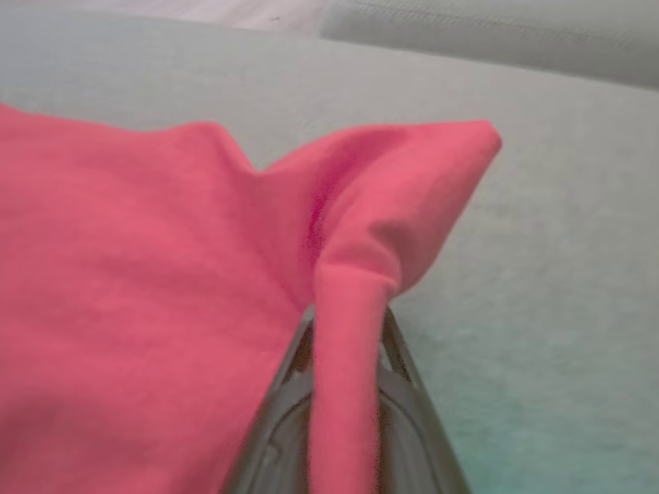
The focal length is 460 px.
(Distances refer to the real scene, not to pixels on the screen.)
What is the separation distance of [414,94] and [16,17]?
35.0cm

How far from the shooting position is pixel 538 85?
0.930 ft

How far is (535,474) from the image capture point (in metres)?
0.116

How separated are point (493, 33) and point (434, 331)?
17.17 inches

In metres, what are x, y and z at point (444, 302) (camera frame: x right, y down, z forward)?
(0.040, 0.019, 0.154)

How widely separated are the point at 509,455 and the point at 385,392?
69 mm

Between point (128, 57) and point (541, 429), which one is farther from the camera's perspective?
point (128, 57)

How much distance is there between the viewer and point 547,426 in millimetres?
124

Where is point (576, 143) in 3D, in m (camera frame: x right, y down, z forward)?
(0.123, -0.052, 0.226)

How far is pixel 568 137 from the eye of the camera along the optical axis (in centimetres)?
23.0

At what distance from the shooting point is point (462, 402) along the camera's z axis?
0.425ft

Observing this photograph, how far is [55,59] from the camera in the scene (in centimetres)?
31.1

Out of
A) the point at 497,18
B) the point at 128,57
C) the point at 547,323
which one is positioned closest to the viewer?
the point at 547,323

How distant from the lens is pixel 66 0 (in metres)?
1.503

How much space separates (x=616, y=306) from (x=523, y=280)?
0.031m

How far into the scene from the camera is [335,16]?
0.538 meters

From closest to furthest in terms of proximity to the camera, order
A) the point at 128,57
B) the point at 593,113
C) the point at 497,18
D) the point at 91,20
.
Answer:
the point at 593,113
the point at 128,57
the point at 91,20
the point at 497,18

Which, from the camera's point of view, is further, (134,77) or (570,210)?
(134,77)

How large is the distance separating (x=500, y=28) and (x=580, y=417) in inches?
17.98

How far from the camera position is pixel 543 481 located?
0.115m

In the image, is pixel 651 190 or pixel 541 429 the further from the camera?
pixel 651 190

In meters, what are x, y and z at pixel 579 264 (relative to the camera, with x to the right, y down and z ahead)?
(0.092, 0.007, 0.165)

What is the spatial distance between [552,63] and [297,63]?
0.306 meters
